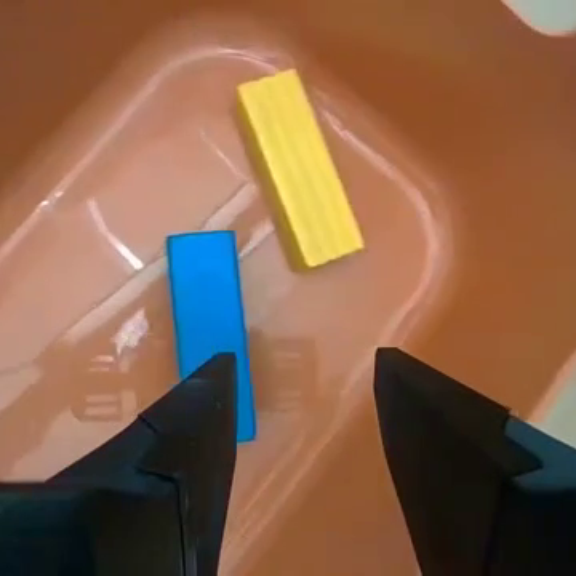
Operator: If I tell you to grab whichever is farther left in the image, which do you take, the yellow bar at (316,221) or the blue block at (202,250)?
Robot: the blue block
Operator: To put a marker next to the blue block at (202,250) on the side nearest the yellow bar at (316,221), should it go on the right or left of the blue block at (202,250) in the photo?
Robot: right
